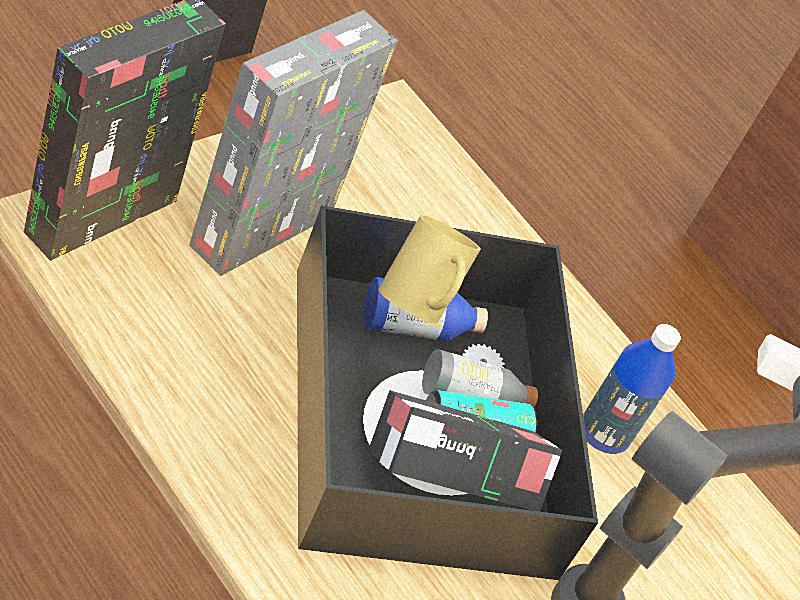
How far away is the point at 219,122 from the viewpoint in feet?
11.443

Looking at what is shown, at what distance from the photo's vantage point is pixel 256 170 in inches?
74.56

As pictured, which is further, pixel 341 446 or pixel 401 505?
pixel 341 446

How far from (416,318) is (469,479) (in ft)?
0.902

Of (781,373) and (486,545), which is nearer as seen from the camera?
(486,545)

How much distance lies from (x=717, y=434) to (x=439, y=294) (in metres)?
0.453

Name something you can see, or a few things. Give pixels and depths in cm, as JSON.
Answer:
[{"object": "box", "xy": [290, 139], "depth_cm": 190.1}, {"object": "mug", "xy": [429, 269], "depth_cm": 191.3}]

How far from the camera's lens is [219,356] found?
194.6 cm

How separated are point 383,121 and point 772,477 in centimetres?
138.9

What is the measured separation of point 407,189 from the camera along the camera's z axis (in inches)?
87.28

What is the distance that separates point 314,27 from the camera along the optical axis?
377.2 cm

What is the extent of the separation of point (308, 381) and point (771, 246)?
1.844 m

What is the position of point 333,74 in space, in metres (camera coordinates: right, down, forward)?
(-0.074, -0.250, 1.865)

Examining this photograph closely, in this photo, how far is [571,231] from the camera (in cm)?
358.4

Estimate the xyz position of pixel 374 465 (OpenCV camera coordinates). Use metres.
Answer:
(-0.029, 0.188, 1.906)

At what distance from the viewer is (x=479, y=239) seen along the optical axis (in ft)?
6.664

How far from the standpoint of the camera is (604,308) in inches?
136.34
